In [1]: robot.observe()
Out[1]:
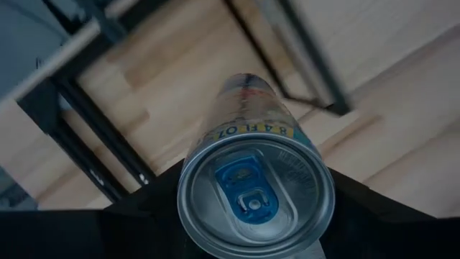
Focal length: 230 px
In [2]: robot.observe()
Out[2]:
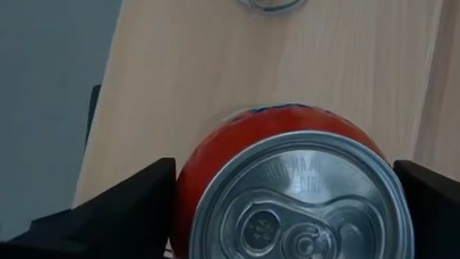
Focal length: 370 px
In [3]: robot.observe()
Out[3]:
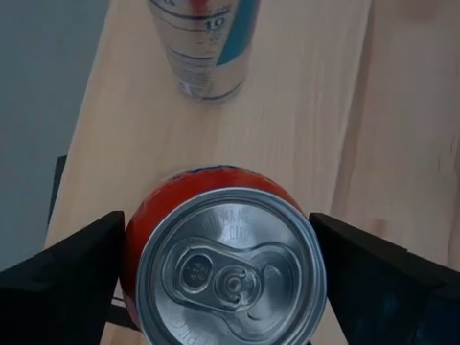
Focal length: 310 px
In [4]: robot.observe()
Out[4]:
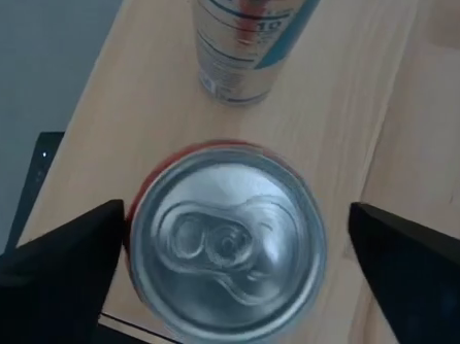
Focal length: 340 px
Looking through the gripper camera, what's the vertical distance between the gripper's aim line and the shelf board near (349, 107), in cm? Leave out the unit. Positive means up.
1.4

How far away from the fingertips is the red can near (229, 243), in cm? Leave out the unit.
1.1

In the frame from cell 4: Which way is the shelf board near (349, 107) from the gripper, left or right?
right

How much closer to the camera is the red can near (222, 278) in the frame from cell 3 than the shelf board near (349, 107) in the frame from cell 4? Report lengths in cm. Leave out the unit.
13.4

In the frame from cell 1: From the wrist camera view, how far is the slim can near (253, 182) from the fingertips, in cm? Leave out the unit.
3.6

